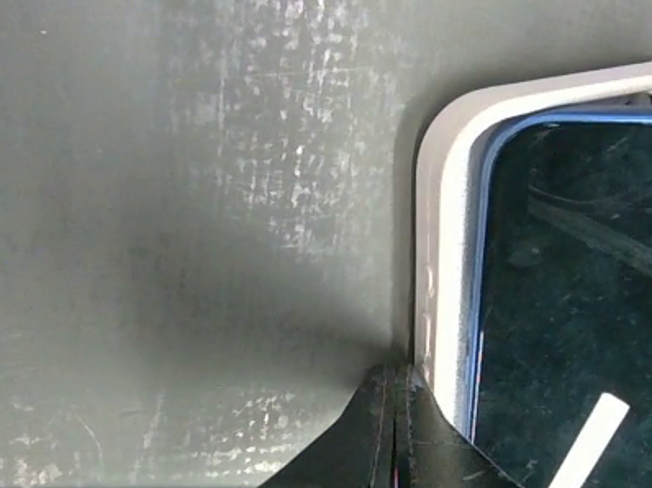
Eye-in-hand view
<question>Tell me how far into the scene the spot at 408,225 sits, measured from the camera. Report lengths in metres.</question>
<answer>0.131</answer>
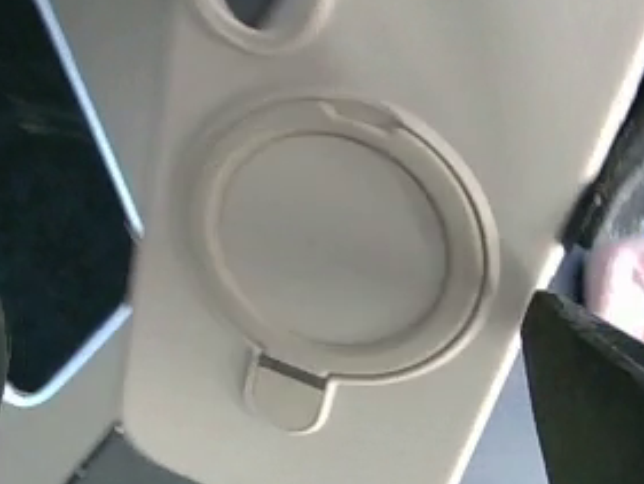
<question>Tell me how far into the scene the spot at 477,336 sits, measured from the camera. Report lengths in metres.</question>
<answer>0.163</answer>
